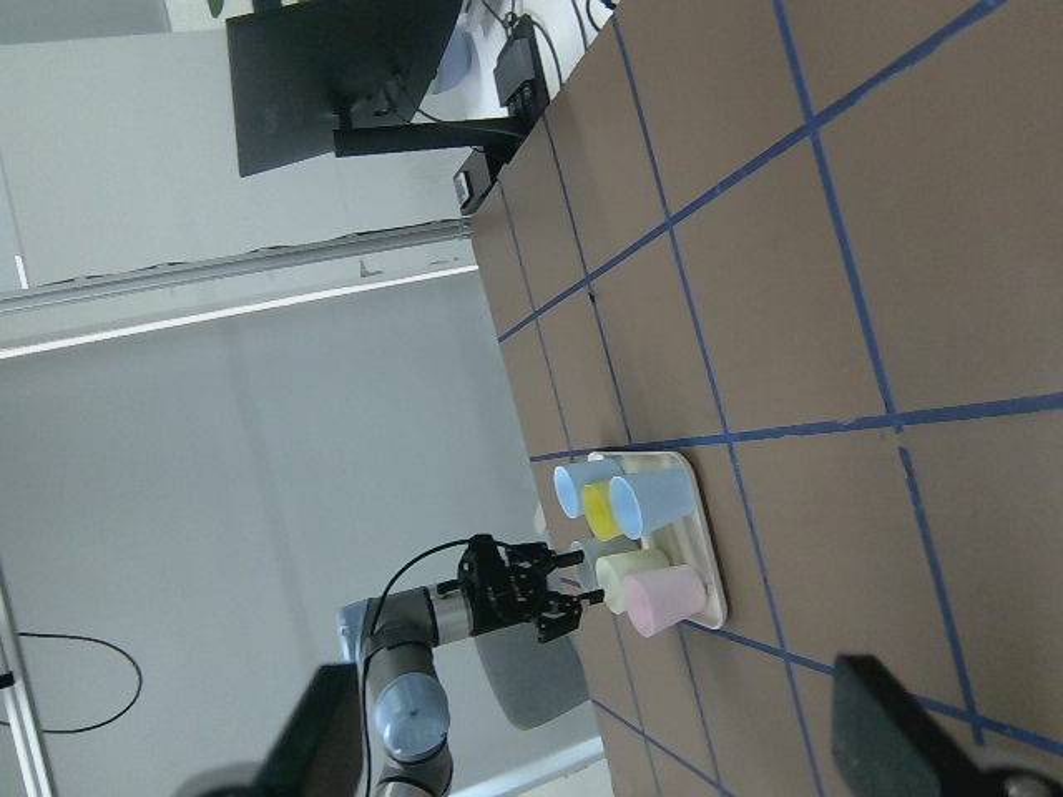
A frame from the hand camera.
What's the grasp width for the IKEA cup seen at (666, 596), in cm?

About 6.7 centimeters, judging by the image.

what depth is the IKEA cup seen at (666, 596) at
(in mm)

That's 923 millimeters.

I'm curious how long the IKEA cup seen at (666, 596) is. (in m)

Approximately 0.096 meters.

